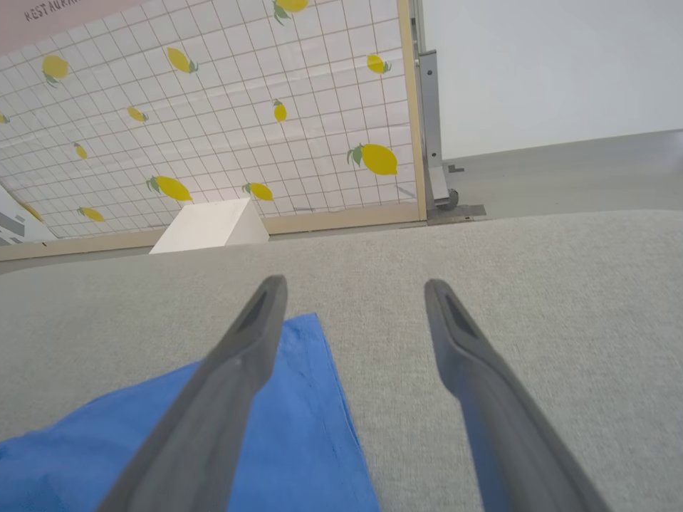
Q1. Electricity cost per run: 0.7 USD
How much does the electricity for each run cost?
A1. 0.7 USD

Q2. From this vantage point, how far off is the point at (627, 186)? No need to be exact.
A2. 0.91 meters

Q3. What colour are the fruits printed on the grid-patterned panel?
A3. The printed fruits are yellow.

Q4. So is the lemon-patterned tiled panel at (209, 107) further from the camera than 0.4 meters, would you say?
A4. yes

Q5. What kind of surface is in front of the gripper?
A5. It is a broad grey surface that looks covered in fabric.

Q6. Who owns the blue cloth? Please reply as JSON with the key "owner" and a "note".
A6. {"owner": null, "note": "The photo can't show who owns the blue cloth."}

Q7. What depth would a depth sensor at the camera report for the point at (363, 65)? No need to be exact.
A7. 0.73 meters

